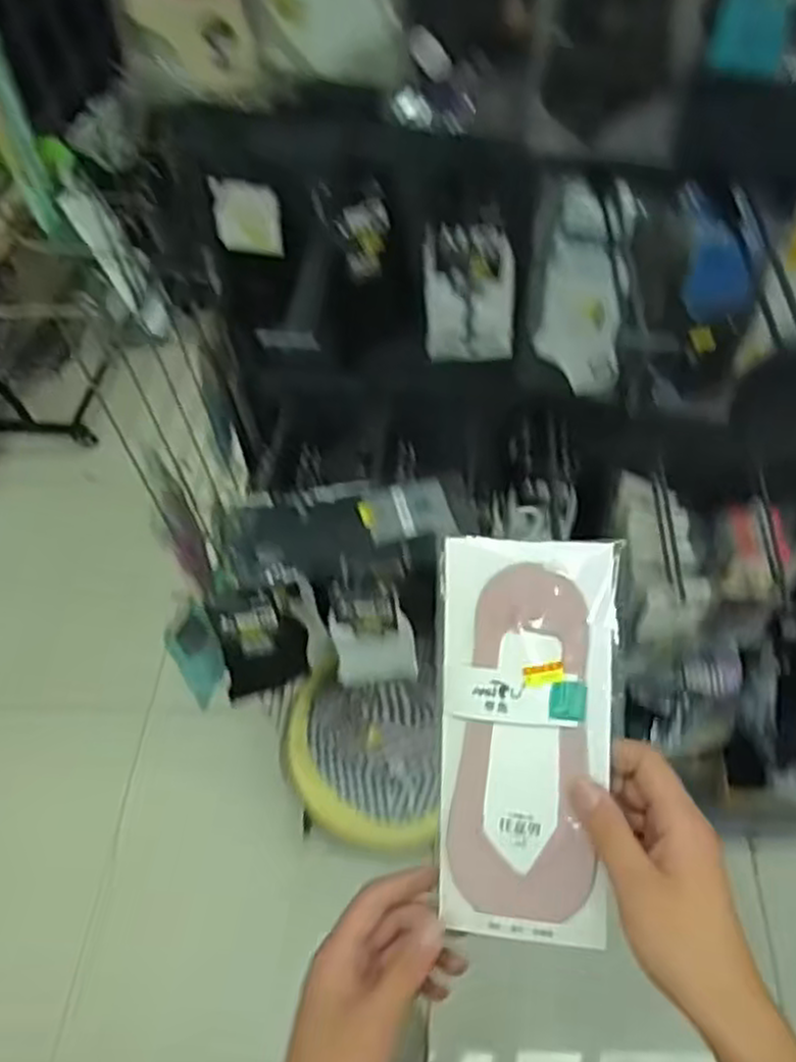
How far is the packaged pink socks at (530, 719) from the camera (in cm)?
42.0
